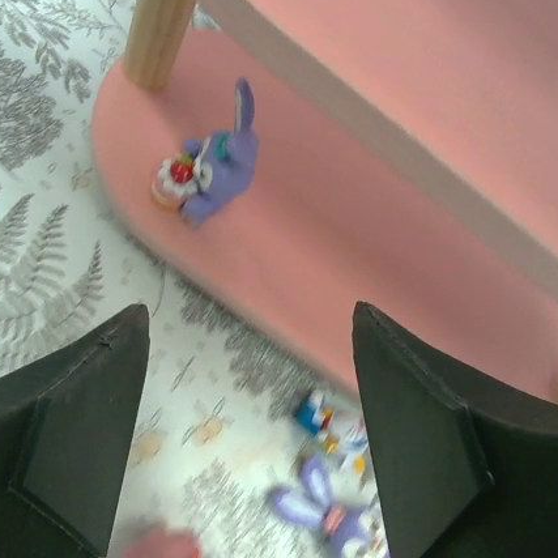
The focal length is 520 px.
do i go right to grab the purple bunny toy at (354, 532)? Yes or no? yes
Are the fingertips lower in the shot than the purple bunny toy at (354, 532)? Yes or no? no
